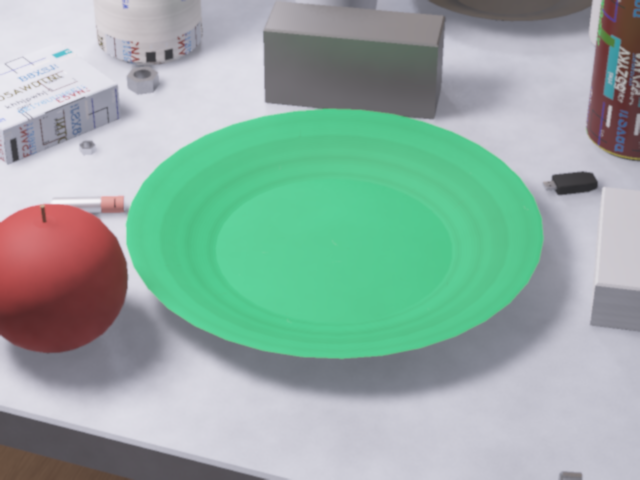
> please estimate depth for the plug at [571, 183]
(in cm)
approximately 98.5 centimetres
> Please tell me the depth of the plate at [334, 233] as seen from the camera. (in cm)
approximately 94.8 centimetres
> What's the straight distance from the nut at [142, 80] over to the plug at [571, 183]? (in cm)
approximately 30.2 centimetres
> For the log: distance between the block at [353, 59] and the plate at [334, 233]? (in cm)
approximately 14.7 centimetres
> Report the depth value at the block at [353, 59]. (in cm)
approximately 103.9 centimetres
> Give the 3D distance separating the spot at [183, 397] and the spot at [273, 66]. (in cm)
approximately 29.6 centimetres
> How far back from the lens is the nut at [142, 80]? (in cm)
approximately 107.6 centimetres
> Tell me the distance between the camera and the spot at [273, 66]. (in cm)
approximately 105.3 centimetres
